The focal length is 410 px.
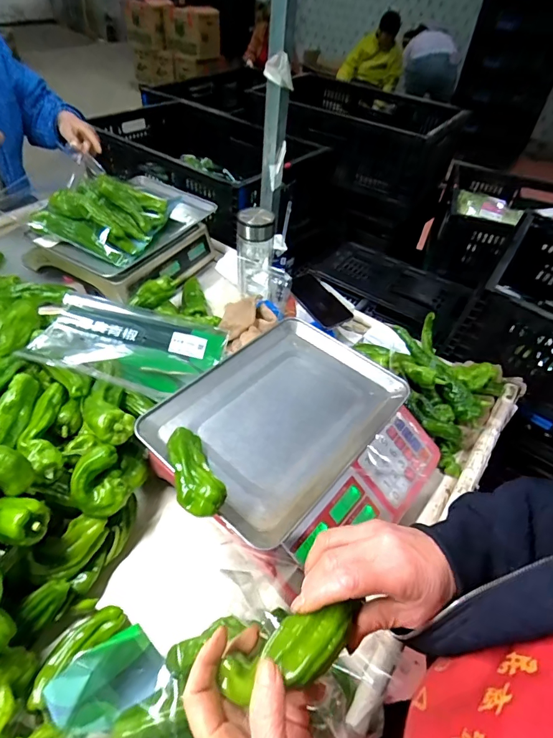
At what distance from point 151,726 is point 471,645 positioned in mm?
273

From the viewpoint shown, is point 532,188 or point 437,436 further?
point 532,188

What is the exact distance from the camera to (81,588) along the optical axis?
1.562 ft

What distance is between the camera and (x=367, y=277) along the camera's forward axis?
44.81 inches

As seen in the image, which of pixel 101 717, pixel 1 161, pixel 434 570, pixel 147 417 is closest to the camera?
pixel 434 570

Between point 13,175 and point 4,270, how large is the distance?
0.228 meters

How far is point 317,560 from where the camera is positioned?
0.336m

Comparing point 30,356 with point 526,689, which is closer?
point 526,689

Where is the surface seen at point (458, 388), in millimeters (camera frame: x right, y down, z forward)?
(288, 31, 659)

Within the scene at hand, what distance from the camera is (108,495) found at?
485mm

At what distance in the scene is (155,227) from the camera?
81.7 cm

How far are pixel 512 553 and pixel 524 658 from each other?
0.304 ft

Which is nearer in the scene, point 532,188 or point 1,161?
point 1,161

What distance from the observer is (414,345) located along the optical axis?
724 millimetres

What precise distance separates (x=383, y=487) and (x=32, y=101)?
116.4 cm

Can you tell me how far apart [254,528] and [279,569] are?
0.172 feet

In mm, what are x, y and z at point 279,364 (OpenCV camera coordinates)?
(4, -7, 629)

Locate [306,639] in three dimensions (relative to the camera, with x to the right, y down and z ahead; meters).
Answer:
(0.021, 0.190, 0.292)

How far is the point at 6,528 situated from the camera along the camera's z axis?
41.1cm

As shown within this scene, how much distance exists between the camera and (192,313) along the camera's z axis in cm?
79.8

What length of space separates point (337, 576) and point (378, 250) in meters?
1.077

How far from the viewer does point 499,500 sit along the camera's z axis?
35.5 cm

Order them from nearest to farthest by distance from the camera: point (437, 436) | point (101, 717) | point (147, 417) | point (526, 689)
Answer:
point (526, 689) < point (101, 717) < point (147, 417) < point (437, 436)
